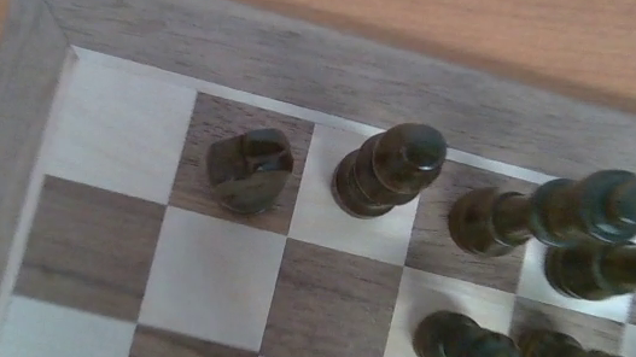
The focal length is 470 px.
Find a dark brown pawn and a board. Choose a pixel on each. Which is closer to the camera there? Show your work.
Dark brown pawn: pixel (381, 175), depth ~ 8.6 cm
Board: pixel (97, 290), depth ~ 11.4 cm
Compare the depths: 8.6 < 11.4
Closer to the camera: dark brown pawn
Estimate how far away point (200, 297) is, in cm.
11.6
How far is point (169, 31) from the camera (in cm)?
11.9
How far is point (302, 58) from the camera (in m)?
0.120
